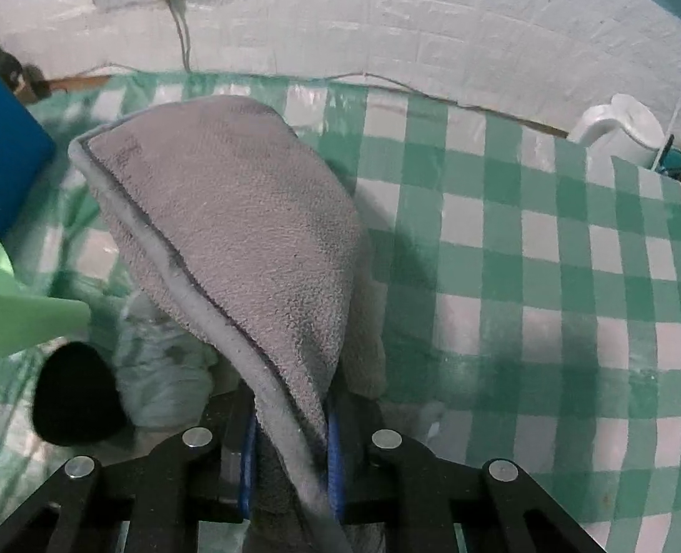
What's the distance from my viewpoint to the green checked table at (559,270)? ~24cm.
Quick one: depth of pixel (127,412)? ~16cm.
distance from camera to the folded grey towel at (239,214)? ~11cm.
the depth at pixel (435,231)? ~24cm.
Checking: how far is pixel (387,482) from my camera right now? ~7cm.
